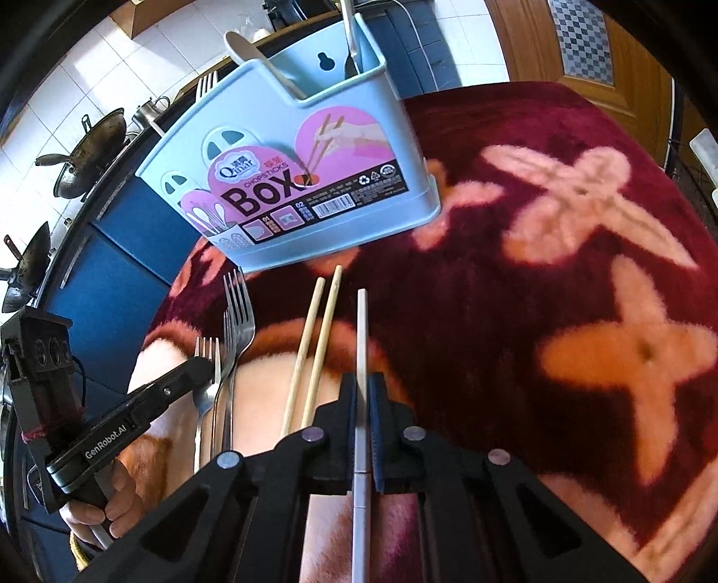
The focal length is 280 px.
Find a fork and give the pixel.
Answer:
[205, 88]

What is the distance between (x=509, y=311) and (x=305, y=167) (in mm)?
132

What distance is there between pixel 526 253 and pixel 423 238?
0.214 ft

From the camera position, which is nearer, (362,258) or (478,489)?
(478,489)

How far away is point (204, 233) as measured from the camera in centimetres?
19.6

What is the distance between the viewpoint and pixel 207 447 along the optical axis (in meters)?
0.146

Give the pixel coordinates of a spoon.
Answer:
(242,48)

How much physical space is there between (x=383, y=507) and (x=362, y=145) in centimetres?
17.5

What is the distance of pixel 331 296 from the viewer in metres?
0.157

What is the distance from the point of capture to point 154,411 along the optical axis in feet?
0.408

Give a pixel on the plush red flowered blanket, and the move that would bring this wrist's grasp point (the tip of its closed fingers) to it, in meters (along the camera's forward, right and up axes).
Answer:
(561, 269), offset (-0.018, 0.101, 0.058)

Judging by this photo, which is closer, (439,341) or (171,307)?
(439,341)

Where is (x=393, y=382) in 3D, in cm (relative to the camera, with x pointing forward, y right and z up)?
(12.1, 1.5, -3.2)

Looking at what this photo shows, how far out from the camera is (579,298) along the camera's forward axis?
99 mm

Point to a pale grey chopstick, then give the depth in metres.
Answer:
(361, 332), 0.134 metres

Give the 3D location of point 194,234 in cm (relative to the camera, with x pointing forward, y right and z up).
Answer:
(59.9, -42.6, 19.9)

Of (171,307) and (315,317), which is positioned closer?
(315,317)

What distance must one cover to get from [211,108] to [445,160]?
0.594 feet

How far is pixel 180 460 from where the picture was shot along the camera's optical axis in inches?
5.94

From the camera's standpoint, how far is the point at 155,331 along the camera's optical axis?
0.261m

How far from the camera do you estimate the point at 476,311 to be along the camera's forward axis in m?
0.120
